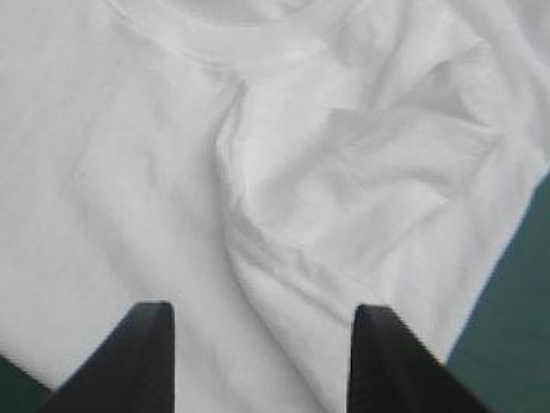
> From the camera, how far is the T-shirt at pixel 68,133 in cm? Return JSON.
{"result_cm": 39.1}
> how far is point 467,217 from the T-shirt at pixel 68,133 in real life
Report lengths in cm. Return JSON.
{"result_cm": 20.5}
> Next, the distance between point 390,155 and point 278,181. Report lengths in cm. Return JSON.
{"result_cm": 5.5}
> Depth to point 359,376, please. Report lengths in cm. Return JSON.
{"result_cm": 11.2}
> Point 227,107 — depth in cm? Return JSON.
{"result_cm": 39.0}
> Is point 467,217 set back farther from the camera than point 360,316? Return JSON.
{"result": true}
